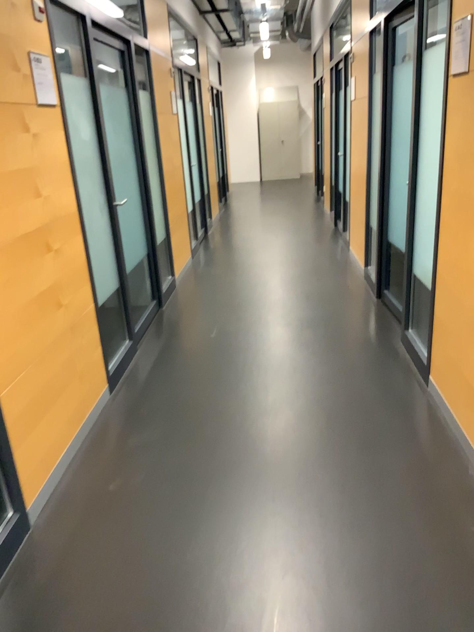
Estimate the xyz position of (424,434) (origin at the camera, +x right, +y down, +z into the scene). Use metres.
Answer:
(0.89, 0.59, 2.49)

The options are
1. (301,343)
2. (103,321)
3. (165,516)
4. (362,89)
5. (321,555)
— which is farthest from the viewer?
(362,89)

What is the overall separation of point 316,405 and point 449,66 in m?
1.71

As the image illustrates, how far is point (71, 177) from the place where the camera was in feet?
8.64

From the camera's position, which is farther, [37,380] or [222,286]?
[222,286]

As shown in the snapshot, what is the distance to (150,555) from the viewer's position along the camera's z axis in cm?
188

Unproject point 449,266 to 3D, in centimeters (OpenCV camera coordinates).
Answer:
(98, -20, 243)

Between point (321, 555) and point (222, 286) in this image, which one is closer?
point (321, 555)

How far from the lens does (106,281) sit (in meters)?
3.14

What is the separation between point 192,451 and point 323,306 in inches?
83.6

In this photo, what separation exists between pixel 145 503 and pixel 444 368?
1.53m

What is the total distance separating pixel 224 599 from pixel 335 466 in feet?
2.65

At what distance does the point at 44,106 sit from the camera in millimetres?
2338

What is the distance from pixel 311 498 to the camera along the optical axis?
211cm

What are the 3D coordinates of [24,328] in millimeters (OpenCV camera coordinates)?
(-834, 76, 2082)

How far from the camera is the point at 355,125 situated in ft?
16.1

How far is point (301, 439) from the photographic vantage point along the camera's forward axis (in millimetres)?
2516

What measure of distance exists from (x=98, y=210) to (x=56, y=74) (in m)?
0.83

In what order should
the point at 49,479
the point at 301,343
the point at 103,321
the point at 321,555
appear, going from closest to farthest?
the point at 321,555 < the point at 49,479 < the point at 103,321 < the point at 301,343

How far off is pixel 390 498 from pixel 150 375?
171 centimetres

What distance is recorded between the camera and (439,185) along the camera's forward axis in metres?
2.44

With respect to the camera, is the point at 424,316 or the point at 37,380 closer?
the point at 37,380

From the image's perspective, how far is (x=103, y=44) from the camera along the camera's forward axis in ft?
11.5
